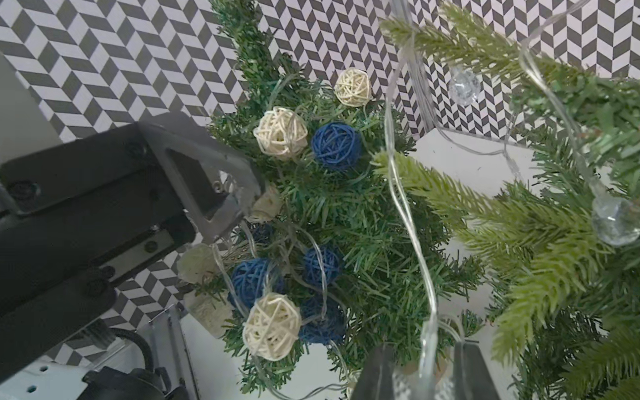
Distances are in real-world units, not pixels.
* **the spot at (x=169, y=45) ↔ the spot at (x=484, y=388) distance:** 0.70 m
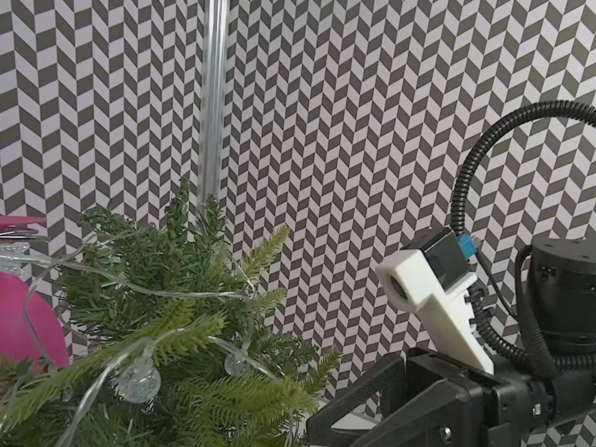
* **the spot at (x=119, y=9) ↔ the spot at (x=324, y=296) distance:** 0.58 m
